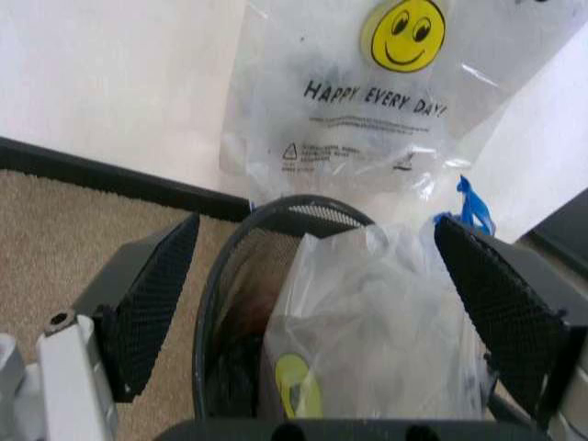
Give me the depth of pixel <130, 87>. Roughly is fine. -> Approximately 15 inches.
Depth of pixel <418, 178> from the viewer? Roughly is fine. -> Approximately 18 inches.
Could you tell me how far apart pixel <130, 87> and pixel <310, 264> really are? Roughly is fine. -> Approximately 12 inches.
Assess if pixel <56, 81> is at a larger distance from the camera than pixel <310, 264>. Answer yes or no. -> Yes.
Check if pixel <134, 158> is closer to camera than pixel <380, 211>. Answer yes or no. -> Yes.
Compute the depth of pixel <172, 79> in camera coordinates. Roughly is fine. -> Approximately 15 inches.
